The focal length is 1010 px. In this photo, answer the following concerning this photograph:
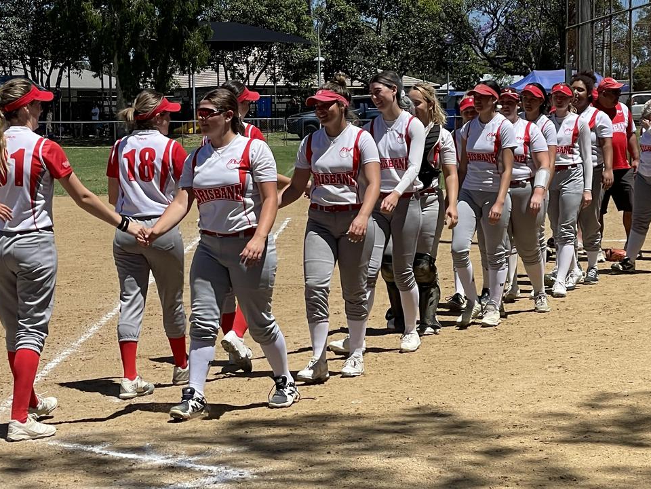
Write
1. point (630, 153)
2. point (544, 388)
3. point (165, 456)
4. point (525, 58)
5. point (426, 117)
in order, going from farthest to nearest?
point (525, 58) > point (630, 153) > point (426, 117) > point (544, 388) > point (165, 456)

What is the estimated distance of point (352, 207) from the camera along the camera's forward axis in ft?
21.1

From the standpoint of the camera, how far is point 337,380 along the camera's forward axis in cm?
685

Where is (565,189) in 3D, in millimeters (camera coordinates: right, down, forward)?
(2306, -530, 9677)

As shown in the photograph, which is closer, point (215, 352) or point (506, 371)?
point (506, 371)

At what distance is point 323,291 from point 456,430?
56.9 inches

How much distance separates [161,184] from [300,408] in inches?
65.5

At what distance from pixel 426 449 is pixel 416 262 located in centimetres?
325

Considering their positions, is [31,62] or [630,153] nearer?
[630,153]

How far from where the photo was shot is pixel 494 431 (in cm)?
536

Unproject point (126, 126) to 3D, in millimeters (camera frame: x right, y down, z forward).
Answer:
(-1292, -764, 6561)

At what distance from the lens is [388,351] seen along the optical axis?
776cm

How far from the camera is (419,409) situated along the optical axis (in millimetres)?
5908

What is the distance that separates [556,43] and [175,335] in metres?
50.6

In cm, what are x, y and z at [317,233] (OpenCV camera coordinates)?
(-5, -7, 647)

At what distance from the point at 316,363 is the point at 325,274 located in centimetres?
66

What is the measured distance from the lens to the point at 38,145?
5.47 metres

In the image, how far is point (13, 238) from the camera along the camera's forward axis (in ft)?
17.9

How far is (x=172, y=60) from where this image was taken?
152ft

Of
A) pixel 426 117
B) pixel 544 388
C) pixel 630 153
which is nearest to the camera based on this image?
pixel 544 388

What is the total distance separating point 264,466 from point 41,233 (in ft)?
5.97

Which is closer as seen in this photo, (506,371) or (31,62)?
(506,371)

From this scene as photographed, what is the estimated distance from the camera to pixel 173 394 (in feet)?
21.7
